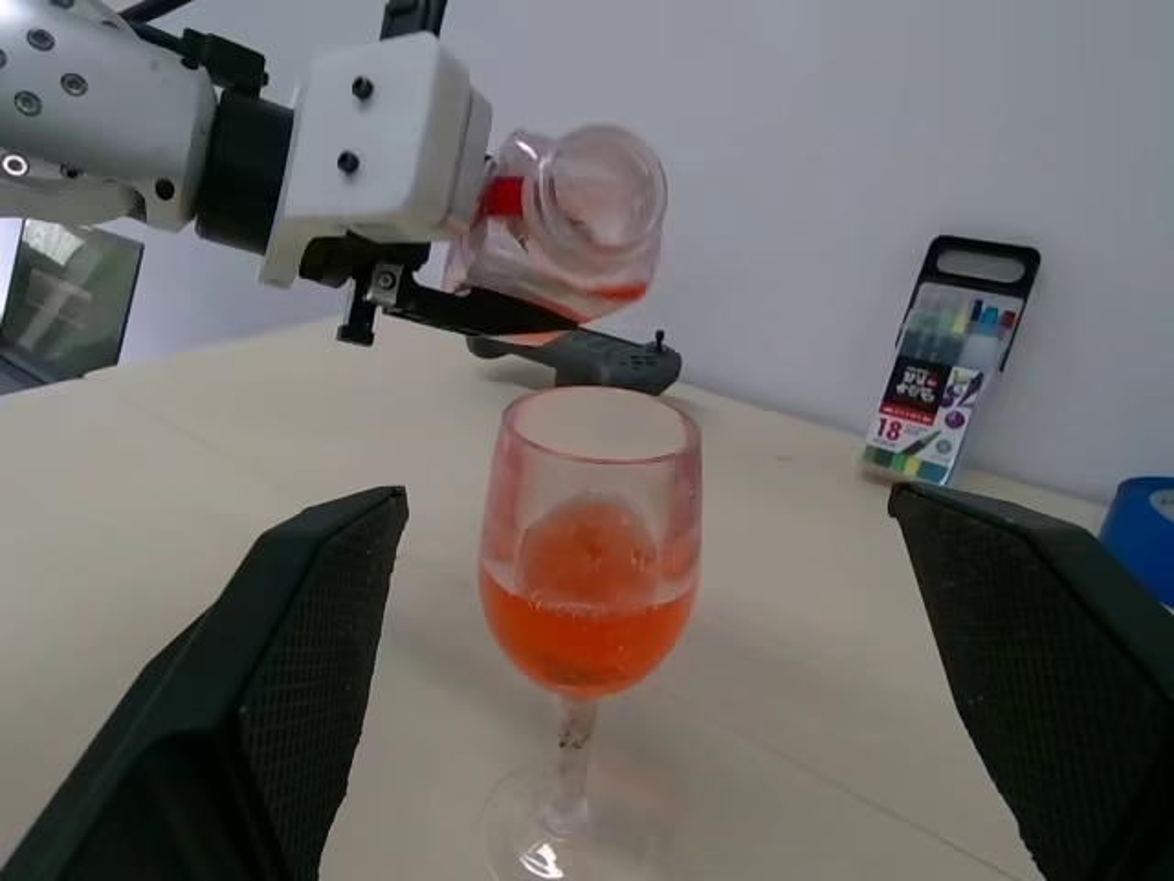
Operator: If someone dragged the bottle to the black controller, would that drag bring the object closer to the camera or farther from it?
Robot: Farther.
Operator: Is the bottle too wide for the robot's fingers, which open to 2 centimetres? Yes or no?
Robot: Yes.
